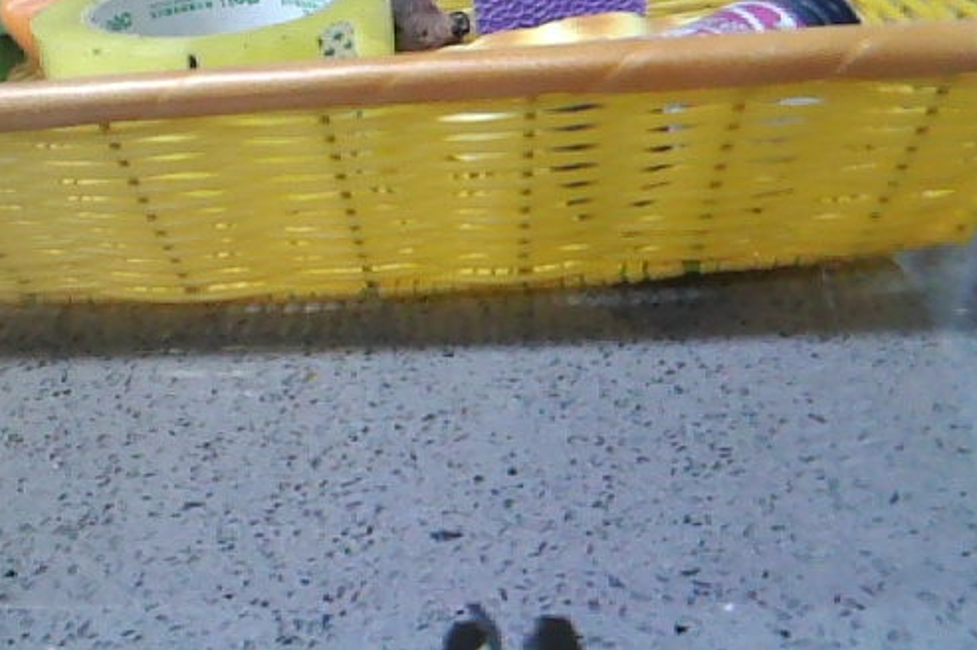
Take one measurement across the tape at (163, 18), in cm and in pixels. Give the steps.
Physical size ~ 10.6 cm
Edge pixels: (32, 29), (388, 5)
Size in the image = sqrt((388 - 32)**2 + (29 - 5)**2) = 357 px
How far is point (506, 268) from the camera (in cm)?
24.1
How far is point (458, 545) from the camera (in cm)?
19.0
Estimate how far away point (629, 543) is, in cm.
18.7
